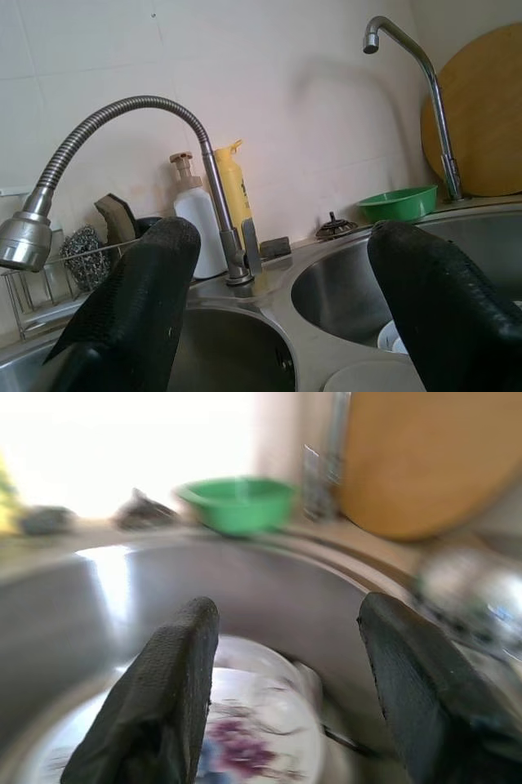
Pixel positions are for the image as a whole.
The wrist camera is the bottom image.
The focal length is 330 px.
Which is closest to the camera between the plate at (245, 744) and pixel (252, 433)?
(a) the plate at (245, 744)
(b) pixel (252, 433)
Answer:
(a) the plate at (245, 744)
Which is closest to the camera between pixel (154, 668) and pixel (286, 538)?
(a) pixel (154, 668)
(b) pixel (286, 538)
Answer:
(a) pixel (154, 668)
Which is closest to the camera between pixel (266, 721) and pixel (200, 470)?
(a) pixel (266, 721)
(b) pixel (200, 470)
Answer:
(a) pixel (266, 721)
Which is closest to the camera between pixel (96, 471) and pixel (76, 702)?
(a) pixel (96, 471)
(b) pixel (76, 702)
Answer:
(b) pixel (76, 702)
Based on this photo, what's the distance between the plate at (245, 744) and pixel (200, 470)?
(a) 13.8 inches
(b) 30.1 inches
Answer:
(a) 13.8 inches
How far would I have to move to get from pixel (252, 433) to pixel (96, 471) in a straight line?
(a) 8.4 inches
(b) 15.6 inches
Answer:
(a) 8.4 inches
